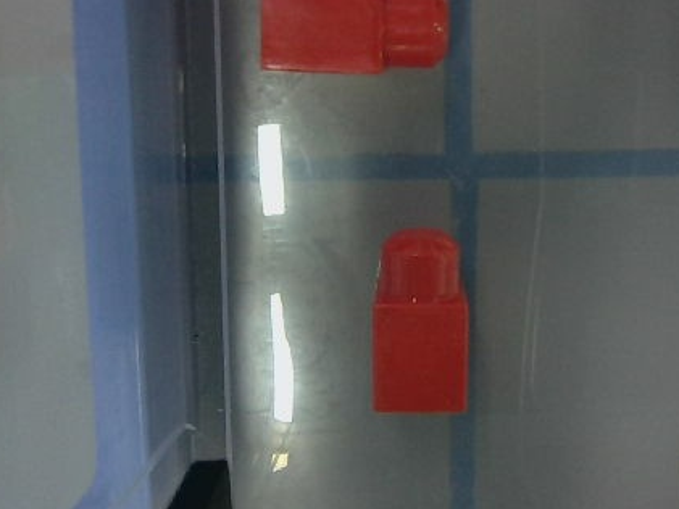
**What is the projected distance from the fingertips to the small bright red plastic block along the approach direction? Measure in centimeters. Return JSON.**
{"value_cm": 8.3}

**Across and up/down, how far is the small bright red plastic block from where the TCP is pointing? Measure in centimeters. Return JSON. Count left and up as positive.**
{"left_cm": 0.5, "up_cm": 1.0}

